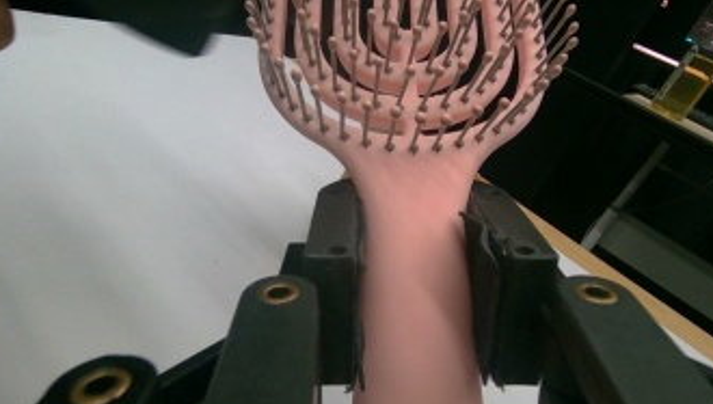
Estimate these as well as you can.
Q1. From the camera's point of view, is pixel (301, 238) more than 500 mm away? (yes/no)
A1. No

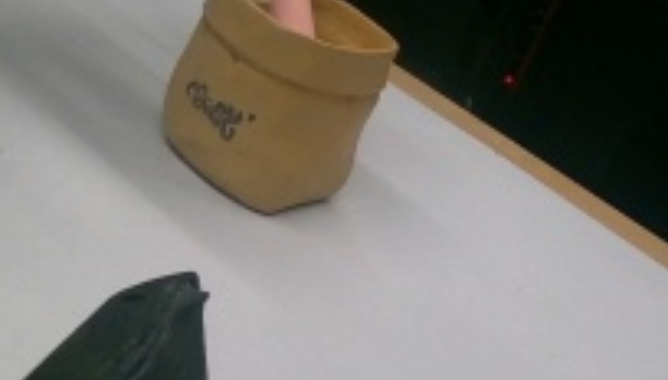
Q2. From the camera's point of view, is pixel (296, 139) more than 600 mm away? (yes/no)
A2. No

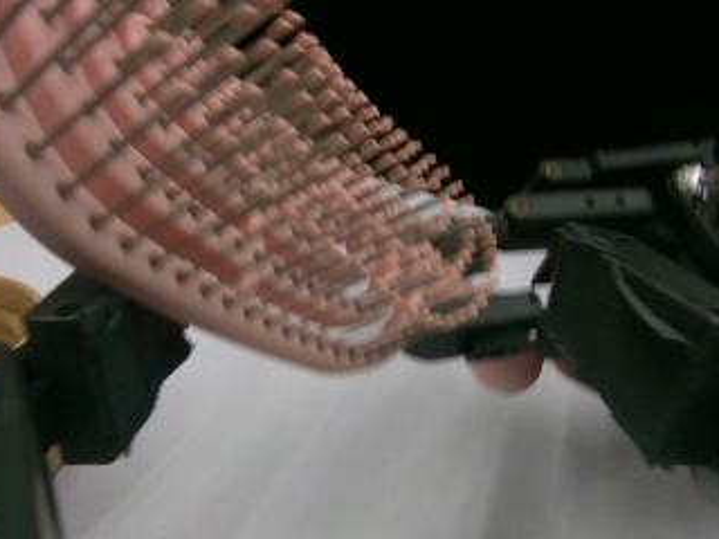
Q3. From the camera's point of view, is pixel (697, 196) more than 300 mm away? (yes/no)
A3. No

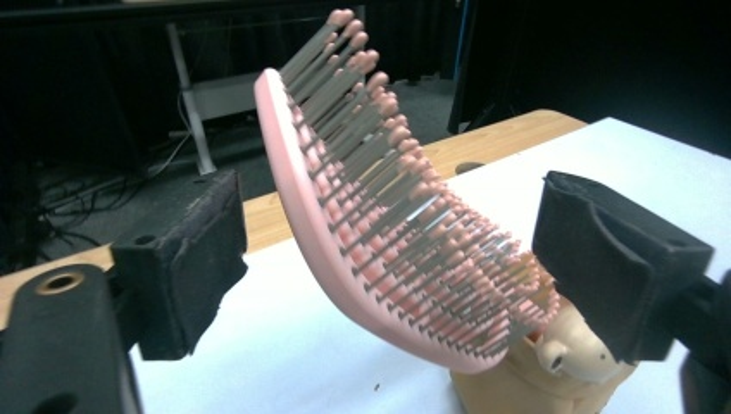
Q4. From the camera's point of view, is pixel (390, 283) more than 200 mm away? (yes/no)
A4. No

